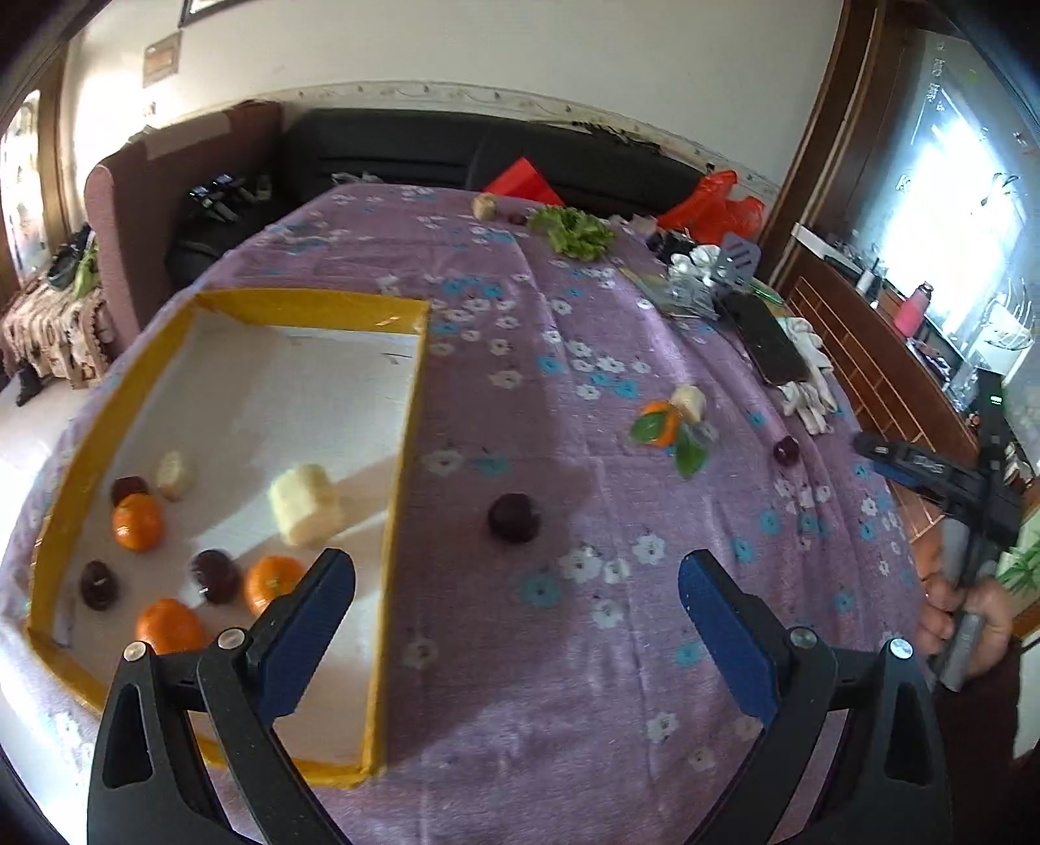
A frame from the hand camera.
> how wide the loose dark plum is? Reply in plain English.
3 cm wide.
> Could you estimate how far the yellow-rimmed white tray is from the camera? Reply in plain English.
21 cm or so.
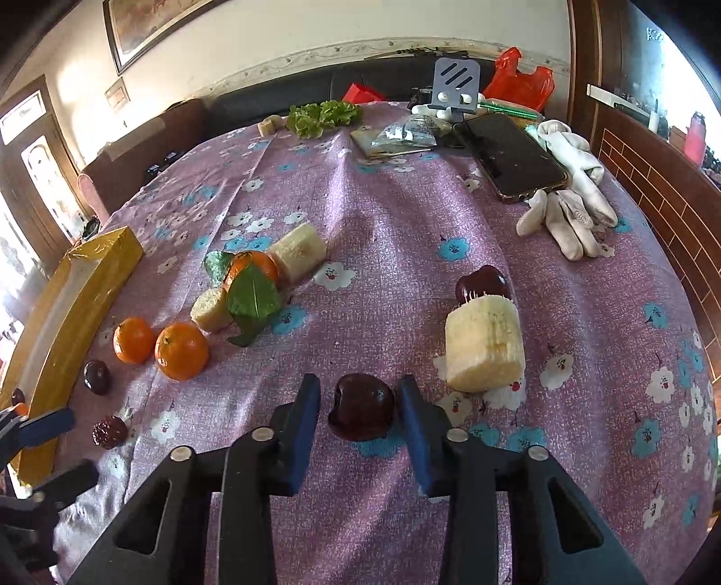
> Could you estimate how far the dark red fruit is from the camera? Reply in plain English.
10 cm or so.
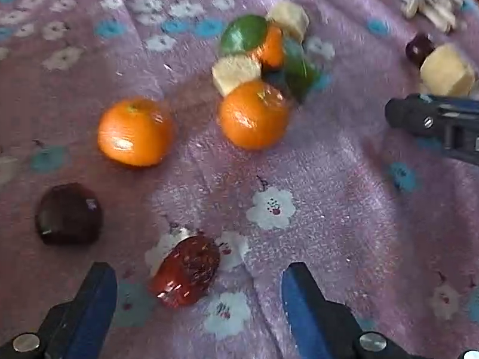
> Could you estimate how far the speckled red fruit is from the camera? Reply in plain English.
14 cm or so.
